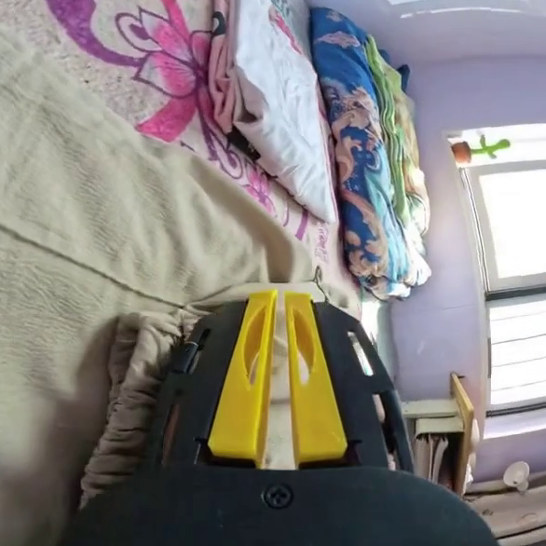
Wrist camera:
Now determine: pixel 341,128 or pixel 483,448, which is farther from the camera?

Pixel 483,448 sits farther back.

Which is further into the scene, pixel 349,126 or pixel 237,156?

pixel 349,126

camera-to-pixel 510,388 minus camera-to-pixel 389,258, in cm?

By about 51.3 centimetres.

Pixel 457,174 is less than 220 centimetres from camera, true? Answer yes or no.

Yes

